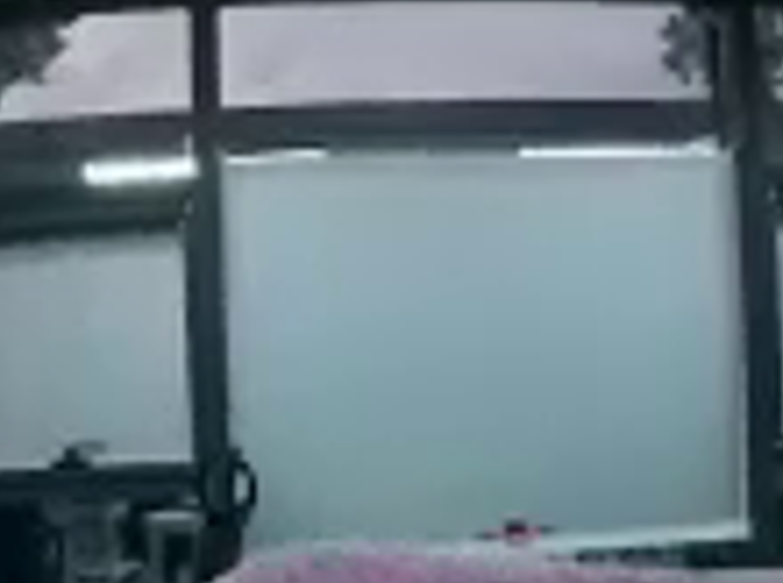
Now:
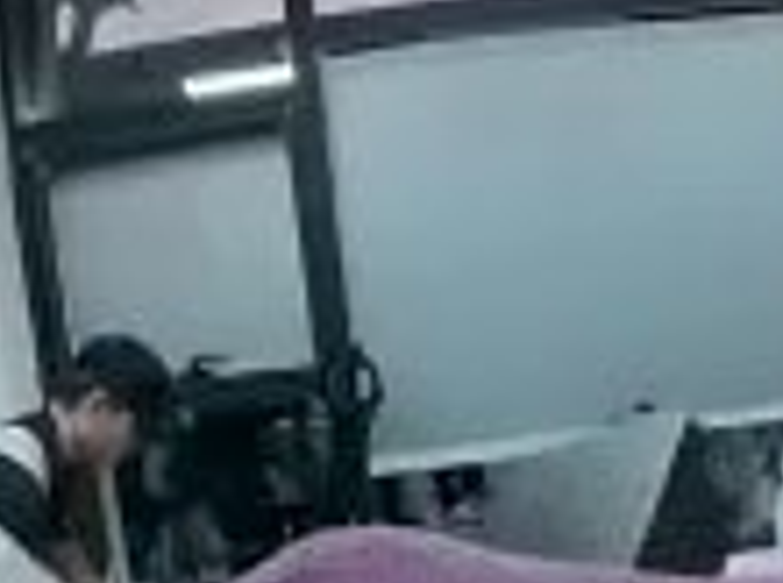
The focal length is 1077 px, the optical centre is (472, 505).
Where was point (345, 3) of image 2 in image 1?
[251, 100]
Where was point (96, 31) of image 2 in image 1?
[1, 103]
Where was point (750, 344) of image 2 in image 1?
[620, 469]
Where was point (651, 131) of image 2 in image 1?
[538, 256]
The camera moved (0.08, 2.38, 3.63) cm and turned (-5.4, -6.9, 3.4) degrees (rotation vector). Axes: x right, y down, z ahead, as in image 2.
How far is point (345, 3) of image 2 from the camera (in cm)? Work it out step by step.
In image 1: (251, 100)
Lens distortion: too large to triangulate
Depth: about 290.4 cm
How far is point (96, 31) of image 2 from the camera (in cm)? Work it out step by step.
In image 1: (1, 103)
Lens distortion: too large to triangulate
Depth: about 290.2 cm
